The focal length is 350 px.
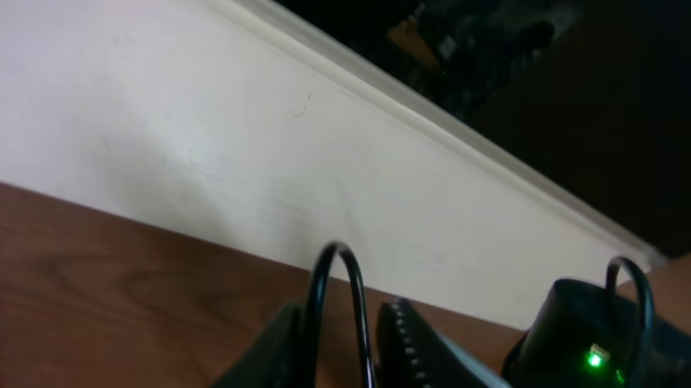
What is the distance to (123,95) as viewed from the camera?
39.4 cm

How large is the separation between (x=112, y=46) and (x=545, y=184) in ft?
2.169

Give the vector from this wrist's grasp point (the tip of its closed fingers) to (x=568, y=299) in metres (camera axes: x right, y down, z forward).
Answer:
(0.099, 0.013, 0.060)

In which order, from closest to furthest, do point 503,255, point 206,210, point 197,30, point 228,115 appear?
point 197,30 < point 228,115 < point 206,210 < point 503,255

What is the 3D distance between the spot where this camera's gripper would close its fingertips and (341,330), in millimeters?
576

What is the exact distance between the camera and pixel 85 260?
0.459m

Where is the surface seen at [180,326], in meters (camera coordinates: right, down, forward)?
(-0.230, 0.181, 0.479)

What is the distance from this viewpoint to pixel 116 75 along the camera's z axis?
1.243ft

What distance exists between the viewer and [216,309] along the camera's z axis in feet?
1.713

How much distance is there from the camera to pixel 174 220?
54.3 cm

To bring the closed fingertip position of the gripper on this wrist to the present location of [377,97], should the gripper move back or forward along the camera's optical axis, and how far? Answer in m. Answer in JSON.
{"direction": "forward", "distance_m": 0.333}

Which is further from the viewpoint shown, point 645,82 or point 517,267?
point 517,267

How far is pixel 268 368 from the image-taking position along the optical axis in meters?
0.060

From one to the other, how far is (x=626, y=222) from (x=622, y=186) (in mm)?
107

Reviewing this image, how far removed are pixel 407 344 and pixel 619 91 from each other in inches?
27.86

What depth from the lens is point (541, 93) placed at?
0.578 meters

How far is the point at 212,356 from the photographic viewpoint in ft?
1.566

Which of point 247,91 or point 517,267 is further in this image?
point 517,267

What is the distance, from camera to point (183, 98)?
0.404 meters

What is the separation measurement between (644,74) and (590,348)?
0.631 m

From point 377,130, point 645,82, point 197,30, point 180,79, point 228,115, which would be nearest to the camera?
point 197,30

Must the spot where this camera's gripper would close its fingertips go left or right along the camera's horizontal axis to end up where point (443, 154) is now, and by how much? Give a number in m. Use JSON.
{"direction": "right", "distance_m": 0.137}

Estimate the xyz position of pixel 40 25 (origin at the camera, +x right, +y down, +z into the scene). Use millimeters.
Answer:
(-300, -165, 339)

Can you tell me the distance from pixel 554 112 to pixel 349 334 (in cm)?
53.2

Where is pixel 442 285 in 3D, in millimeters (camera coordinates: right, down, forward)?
(204, 197, 762)

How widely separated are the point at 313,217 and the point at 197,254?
195mm
